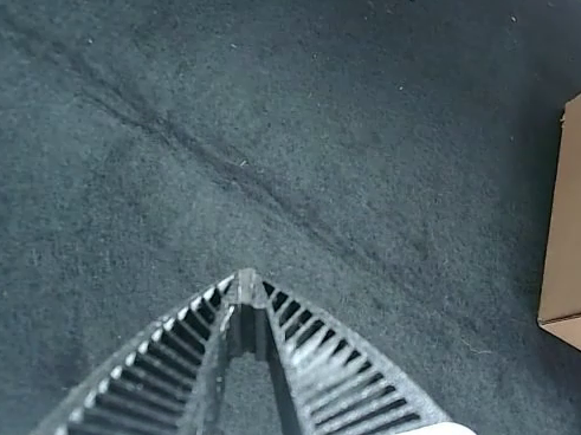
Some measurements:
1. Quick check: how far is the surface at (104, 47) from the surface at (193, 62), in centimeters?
I get 3.6 cm.
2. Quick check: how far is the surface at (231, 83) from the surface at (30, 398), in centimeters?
I get 14.4 cm.
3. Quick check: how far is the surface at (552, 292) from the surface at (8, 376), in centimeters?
I get 23.3 cm.
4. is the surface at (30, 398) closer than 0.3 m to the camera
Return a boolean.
True
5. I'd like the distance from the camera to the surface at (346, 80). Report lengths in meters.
Roughly 0.266 m.
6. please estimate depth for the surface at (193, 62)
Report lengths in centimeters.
Maybe 23.2 cm.
